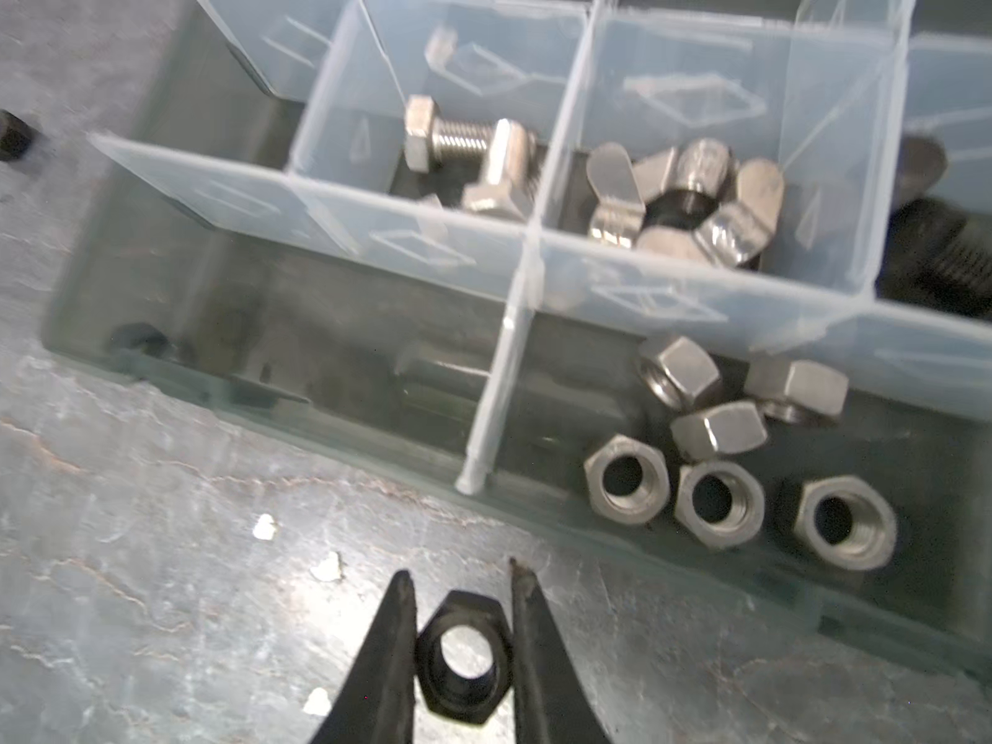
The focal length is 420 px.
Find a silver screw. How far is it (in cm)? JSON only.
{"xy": [441, 141], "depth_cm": 15.8}
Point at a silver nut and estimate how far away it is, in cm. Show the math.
Position in the image: (859, 540)
Endpoints: (836, 566), (858, 478)
Size in the image = sqrt((858 - 836)**2 + (566 - 478)**2) = 91 px
Physical size ~ 2.4 cm
Depth = focal length * physical size / size in the image = 420 * 2.4 / 91 = 11.1 cm
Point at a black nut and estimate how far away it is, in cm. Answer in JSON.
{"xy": [462, 699], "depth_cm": 8.3}
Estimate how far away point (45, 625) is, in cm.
16.9
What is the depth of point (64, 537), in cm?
17.6
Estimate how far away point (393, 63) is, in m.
0.148
